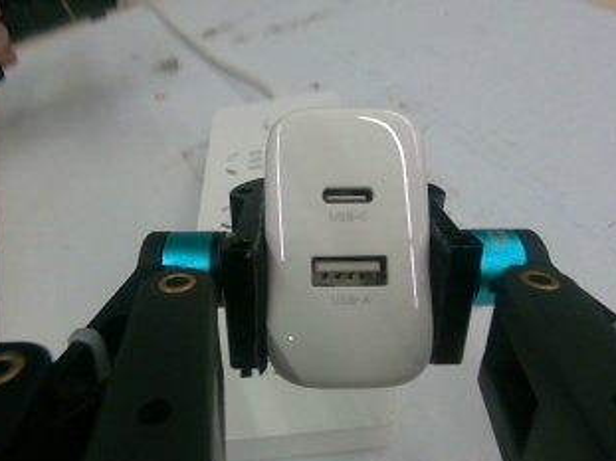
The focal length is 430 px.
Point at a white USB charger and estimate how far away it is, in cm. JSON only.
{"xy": [347, 260], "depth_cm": 9.1}
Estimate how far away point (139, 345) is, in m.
0.061
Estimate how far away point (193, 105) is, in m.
0.359
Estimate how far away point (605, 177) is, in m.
0.243
